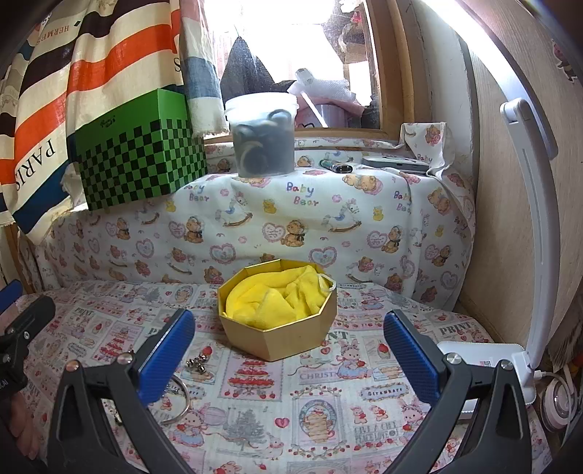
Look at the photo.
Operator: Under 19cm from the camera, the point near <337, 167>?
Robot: Nope
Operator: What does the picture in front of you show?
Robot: Between my black and blue gripper fingers is a patterned tabletop with a yellow cloth in a box, a few small metallic items, a white lamp on the right, and a green checkered box and a plastic tub on a ledge behind.
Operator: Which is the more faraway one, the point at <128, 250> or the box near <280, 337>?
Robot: The point at <128, 250>
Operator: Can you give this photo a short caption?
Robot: A yellow cloth sits in an open box on a table covered with a teddy-bear print cloth.
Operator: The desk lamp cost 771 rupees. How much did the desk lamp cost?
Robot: The desk lamp cost 771 rupees.
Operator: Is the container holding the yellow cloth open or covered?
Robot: Open at the top
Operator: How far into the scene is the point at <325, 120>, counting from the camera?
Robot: Around 39.1cm
